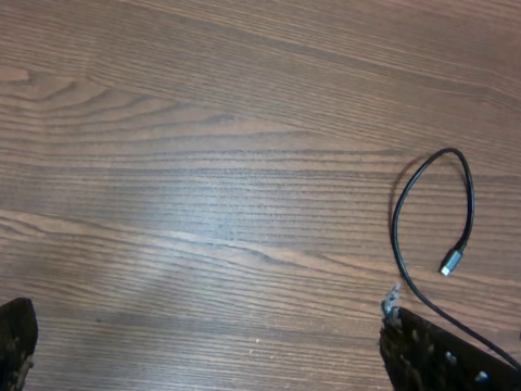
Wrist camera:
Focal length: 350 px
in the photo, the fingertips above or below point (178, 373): above
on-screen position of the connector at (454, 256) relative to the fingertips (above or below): above
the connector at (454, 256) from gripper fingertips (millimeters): 365
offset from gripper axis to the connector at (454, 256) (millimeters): 248 to the right and 144 down
